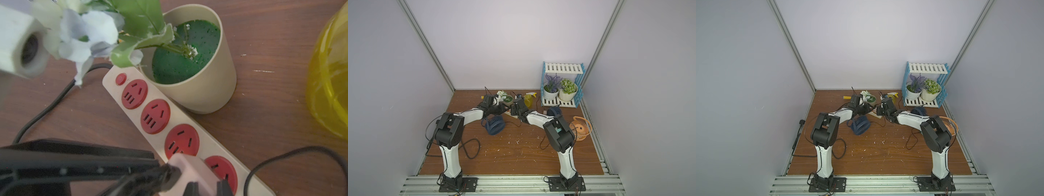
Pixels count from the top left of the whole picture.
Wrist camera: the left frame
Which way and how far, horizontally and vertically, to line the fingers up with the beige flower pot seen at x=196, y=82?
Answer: 0.4 centimetres to the left, 2.9 centimetres up
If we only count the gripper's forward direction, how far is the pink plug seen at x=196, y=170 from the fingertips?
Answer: 1.6 centimetres
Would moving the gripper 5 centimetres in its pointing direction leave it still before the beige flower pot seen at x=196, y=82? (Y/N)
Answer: Y
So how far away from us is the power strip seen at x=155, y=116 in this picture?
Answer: 19.7 centimetres
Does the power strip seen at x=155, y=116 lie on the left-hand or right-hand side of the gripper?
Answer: left
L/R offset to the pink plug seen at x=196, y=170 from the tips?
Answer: 0.3 centimetres to the left
